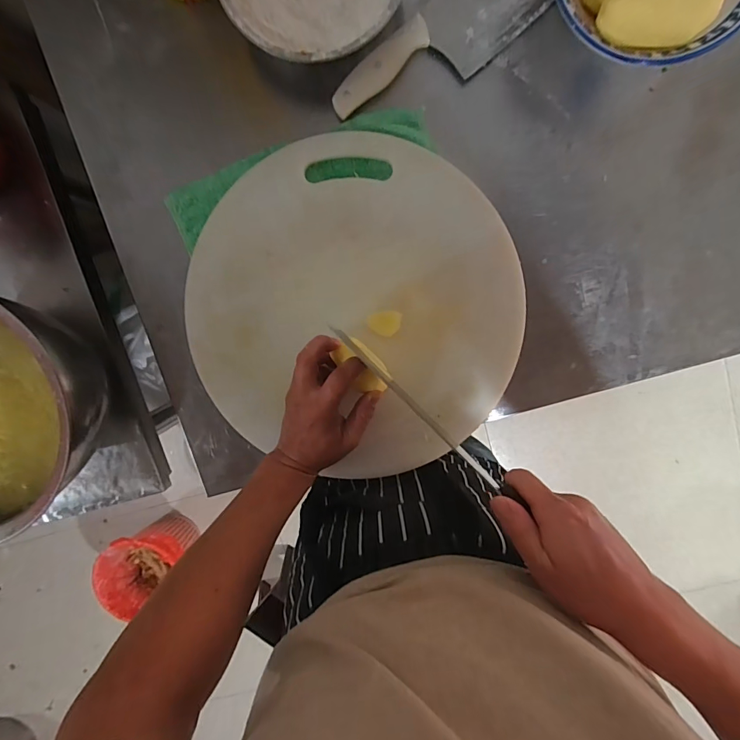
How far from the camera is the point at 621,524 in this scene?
4.760 feet

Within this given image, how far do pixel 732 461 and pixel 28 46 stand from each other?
1.997m

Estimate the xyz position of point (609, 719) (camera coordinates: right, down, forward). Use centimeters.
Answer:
(13.2, 19.2, 22.5)

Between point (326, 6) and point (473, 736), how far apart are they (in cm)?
60.1

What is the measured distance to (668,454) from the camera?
1.402 metres

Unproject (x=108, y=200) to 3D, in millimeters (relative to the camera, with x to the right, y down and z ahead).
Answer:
(-291, -189, 456)

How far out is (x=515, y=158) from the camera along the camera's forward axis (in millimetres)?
439

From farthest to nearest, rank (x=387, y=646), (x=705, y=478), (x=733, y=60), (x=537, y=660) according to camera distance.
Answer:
(x=705, y=478) → (x=733, y=60) → (x=387, y=646) → (x=537, y=660)

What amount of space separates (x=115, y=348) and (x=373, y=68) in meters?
0.489

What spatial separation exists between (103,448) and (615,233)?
0.714m

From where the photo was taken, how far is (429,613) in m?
0.301

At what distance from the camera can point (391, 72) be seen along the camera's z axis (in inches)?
16.44

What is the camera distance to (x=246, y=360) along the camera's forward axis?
1.467ft

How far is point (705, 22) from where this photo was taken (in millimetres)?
349

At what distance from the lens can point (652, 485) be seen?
1.425 m

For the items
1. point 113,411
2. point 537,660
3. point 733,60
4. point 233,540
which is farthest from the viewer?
point 113,411

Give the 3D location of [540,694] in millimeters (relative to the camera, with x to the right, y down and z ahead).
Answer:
(102, 194, 244)

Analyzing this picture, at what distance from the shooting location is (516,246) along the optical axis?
1.473ft

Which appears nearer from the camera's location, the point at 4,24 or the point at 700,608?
the point at 4,24

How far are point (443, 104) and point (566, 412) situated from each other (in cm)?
118.9

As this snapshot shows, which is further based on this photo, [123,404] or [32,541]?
[32,541]

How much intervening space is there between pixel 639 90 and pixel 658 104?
0.081 feet

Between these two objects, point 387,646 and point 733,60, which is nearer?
point 387,646
